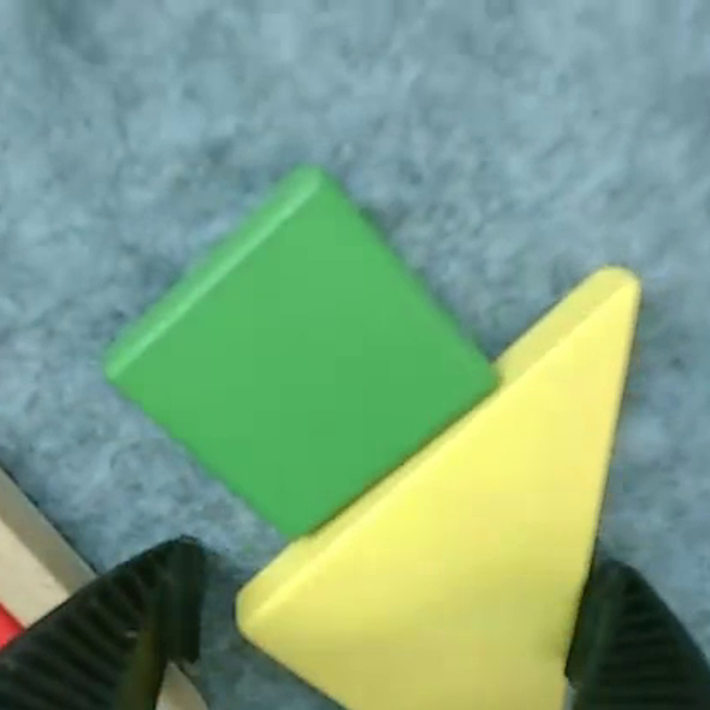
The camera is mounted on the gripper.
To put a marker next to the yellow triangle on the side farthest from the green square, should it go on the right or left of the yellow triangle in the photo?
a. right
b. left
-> a
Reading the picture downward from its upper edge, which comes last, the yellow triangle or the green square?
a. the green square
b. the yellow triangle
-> b
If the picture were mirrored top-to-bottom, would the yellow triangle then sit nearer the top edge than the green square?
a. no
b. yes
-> b
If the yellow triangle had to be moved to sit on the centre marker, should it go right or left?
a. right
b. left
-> b
